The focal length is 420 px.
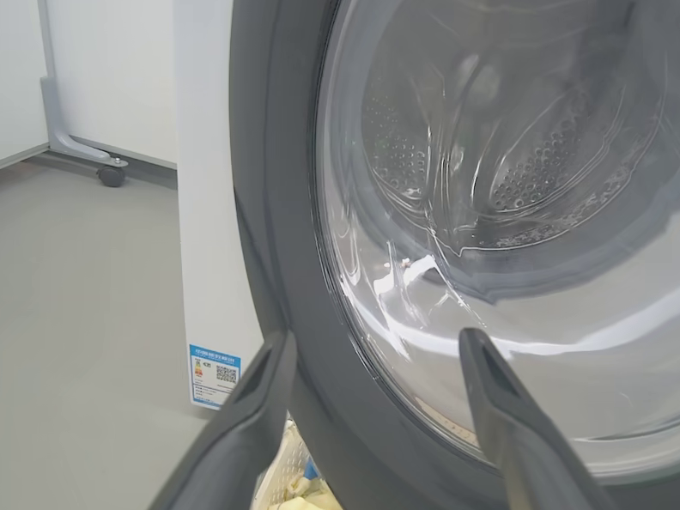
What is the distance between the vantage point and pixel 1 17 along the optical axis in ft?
2.76

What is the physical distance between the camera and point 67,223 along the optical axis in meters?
0.90

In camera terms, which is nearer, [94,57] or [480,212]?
[480,212]

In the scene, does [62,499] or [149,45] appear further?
[149,45]

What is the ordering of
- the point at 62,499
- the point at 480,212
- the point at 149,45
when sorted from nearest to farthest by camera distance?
the point at 480,212 < the point at 62,499 < the point at 149,45

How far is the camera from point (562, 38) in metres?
0.30

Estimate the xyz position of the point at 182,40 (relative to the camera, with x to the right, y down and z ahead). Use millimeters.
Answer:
(-118, -160, 328)

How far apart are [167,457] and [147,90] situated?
784 millimetres

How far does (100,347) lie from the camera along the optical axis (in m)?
0.64

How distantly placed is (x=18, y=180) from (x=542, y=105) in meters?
1.14

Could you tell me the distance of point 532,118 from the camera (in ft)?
1.11

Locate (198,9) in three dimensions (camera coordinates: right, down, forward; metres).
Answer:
(-0.102, -0.178, 0.316)

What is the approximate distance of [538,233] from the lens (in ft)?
1.23

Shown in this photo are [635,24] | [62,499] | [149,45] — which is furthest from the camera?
[149,45]

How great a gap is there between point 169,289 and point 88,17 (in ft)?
2.02

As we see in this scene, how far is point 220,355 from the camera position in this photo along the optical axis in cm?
49.5

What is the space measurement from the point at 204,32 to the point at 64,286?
0.59 metres

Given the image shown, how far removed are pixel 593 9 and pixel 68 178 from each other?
1.14 metres

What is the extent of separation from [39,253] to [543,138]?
33.65 inches

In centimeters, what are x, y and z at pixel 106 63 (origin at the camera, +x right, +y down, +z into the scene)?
(-50.8, -41.6, 95.4)

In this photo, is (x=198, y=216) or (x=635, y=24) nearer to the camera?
(x=635, y=24)

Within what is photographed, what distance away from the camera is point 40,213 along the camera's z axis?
2.992 ft

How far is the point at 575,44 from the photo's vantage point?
301 mm
